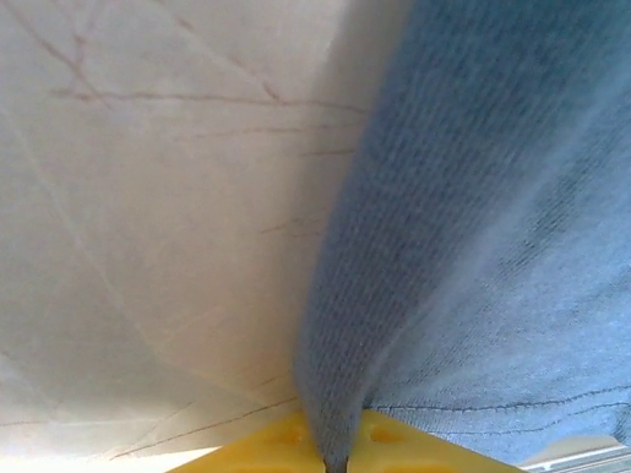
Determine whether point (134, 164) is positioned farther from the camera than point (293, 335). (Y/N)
N
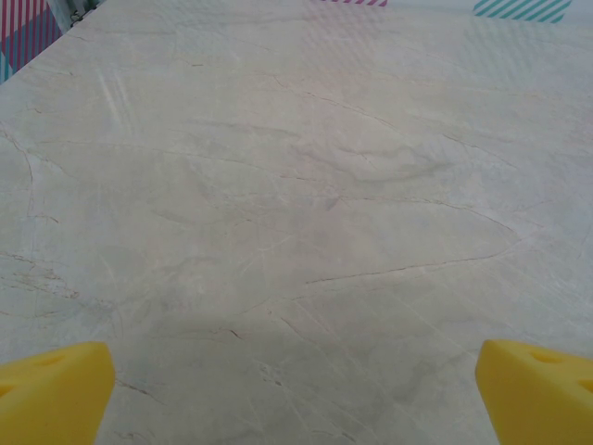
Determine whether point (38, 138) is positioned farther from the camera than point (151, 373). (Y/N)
Y
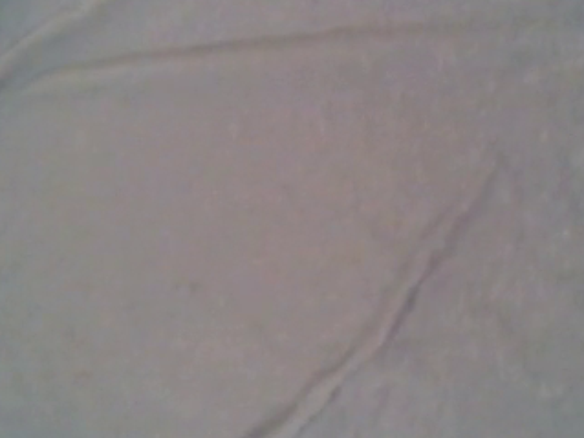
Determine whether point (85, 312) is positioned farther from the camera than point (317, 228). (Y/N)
Y
